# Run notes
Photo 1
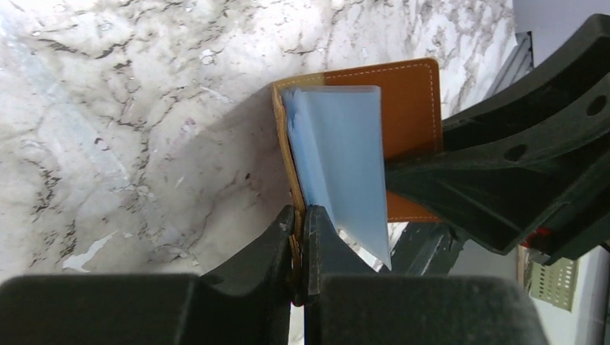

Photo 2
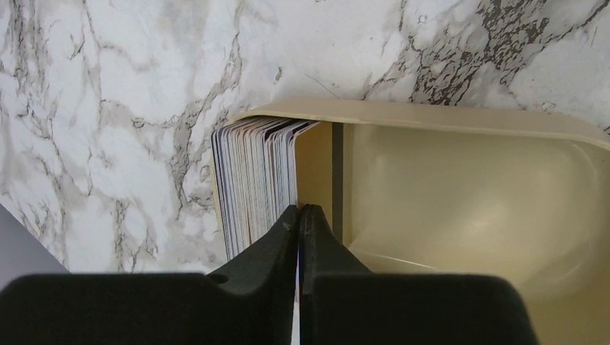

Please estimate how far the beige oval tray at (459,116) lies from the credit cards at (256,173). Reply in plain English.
Approximately 8.6cm.
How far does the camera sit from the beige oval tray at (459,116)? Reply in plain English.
It's about 14.1cm away.
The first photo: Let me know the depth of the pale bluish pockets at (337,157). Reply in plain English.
About 14.8cm.
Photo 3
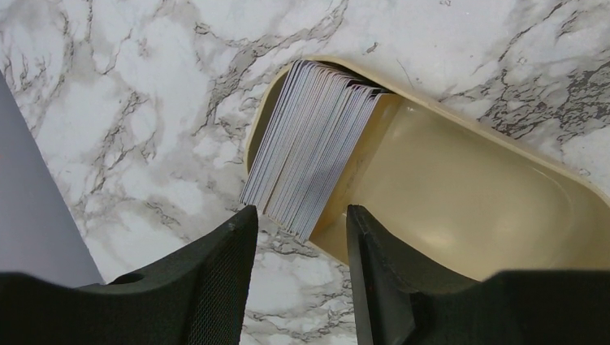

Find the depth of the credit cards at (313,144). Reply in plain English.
Looks like 17.2cm.
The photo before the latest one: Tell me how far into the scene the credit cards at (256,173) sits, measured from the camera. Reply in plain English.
Somewhere near 14.4cm.
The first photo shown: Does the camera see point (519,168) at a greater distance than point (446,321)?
yes
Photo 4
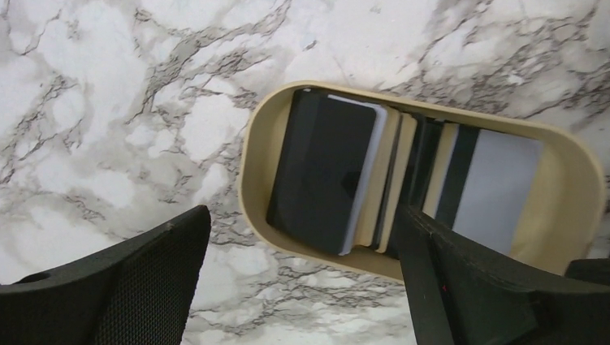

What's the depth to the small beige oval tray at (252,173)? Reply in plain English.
It's 21.4cm away.
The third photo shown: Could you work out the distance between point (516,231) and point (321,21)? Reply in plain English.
I'd say 17.0cm.
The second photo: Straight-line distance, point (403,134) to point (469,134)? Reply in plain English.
Best guess: 3.1cm.
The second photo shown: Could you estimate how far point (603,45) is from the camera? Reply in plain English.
Close to 13.1cm.
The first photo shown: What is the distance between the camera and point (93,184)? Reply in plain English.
It's 13.7cm away.
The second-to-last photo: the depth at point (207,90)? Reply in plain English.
Approximately 26.8cm.
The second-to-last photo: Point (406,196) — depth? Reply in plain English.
Close to 21.6cm.
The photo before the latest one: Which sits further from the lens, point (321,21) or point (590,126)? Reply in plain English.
It's point (321,21).
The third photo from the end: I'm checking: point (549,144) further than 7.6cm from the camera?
yes
